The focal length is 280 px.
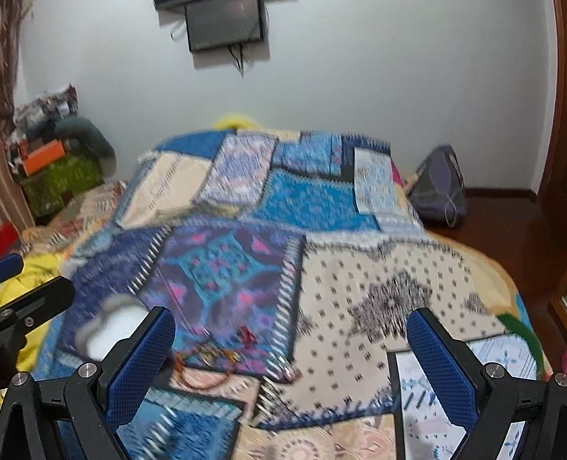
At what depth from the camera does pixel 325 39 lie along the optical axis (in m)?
1.176

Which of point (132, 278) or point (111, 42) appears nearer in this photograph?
point (132, 278)

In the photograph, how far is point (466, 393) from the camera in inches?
2.36

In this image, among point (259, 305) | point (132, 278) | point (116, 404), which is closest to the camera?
point (116, 404)

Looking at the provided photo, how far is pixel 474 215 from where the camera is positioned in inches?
55.38

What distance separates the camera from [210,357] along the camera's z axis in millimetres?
260

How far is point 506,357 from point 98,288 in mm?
485

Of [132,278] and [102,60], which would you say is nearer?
[132,278]

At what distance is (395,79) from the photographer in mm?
1254

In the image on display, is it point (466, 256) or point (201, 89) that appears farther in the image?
point (201, 89)

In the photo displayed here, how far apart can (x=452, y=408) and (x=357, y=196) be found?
2.137 feet

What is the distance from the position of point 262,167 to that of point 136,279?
1.585 feet

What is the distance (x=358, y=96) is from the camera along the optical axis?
4.385 ft

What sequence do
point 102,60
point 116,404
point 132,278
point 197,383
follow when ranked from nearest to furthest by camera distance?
point 116,404, point 197,383, point 132,278, point 102,60

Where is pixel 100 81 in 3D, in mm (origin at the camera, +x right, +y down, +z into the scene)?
(-1168, -947, 1313)

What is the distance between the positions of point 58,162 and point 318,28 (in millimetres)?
1617

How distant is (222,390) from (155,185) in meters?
0.603

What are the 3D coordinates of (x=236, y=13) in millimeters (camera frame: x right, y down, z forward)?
(-235, -1065, 1065)

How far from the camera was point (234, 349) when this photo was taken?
10.64 inches

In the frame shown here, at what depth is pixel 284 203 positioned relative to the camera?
0.655 m

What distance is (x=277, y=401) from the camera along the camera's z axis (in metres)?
0.220

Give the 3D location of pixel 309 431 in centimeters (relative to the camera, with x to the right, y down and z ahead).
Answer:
(2.0, 16.2, 18.2)

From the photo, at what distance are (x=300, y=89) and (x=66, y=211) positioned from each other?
4.324 ft
